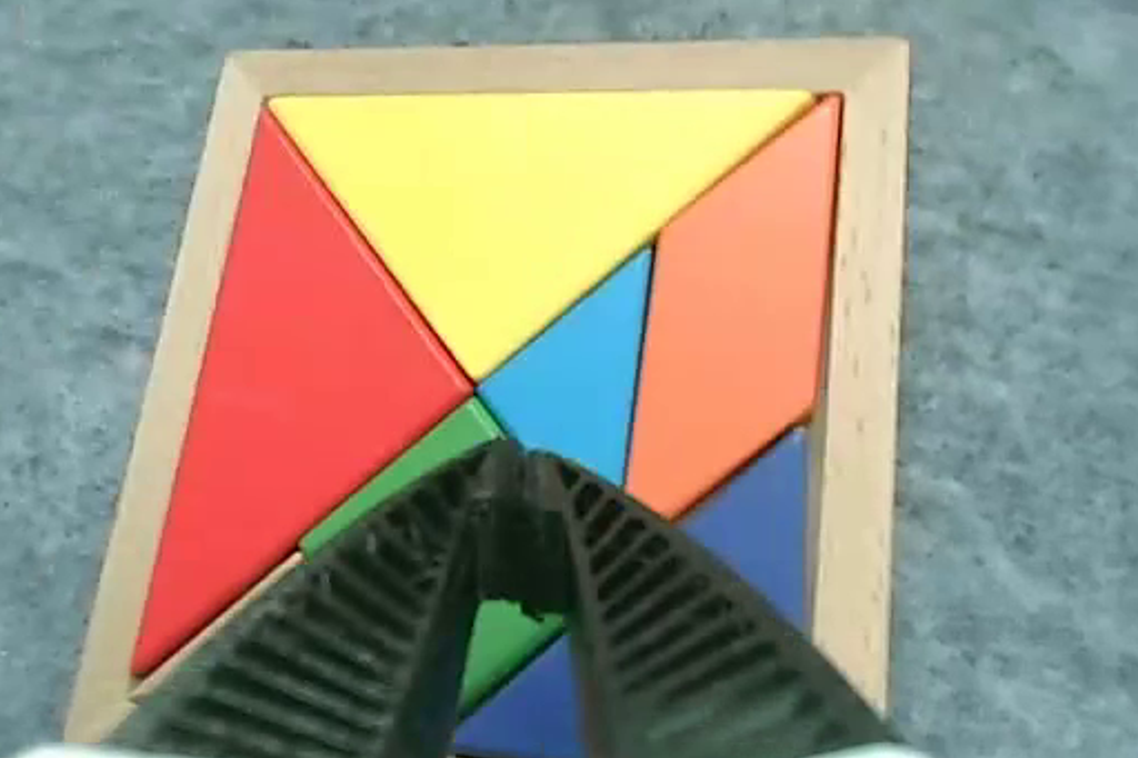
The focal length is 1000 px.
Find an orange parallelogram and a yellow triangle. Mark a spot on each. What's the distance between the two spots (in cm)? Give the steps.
Orange parallelogram: pixel (739, 305), depth ≈ 14.9 cm
Yellow triangle: pixel (518, 201), depth ≈ 16.3 cm
Offset in the image plane ≈ 3.8 cm
Depth offset = 16.3 − 14.9 = 1.4 cm
Distance = √(offset in the image plane² + depth offset²) = √(3.8² + 1.4²) = 4.0 cm
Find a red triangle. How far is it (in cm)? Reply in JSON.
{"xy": [287, 394], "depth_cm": 16.3}
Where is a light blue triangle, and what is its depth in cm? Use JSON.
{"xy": [583, 381], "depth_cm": 15.1}
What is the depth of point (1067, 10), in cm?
15.9
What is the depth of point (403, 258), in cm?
16.5
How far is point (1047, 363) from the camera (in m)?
0.14
